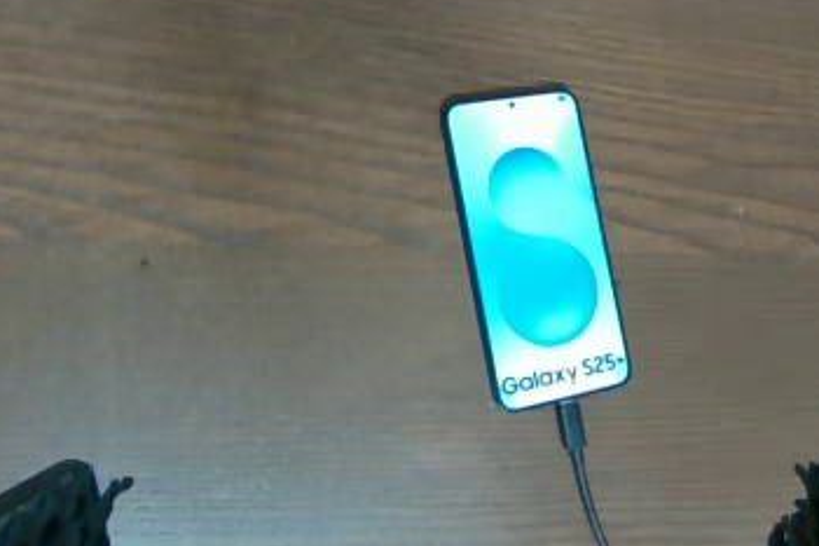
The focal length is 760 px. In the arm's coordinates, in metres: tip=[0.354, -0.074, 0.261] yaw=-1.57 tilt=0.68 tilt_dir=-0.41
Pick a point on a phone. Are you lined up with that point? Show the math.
Phone: at (539, 254)
Spot straight below the gripper: (260, 396)
Gap right in the picture ≈ 0.134 m
Gap up in the picture ≈ 0.071 m
Picture right, in the arm's axes = (cos(yaw), sin(yaw)) = (cos(-1.57), sin(-1.57)) = (0.001, -1.000)
Picture up, in the arm's axes = (-sin(yaw), cos(yaw)) = (1.000, 0.001)
Move = gap right × picture right + gap up × picture up = 0.134 × (0.001, -1.000) + 0.071 × (1.000, 0.001) = (0.071, -0.134) m
Goal = tip + move = (0.354, -0.074) + (0.071, -0.134) = (0.425, -0.208) m
Length of the move = √(0.071² + (-0.134)²) = 0.152 m
Lined up (within 0.02 m)? 0.152 ≥ 0.02, so no
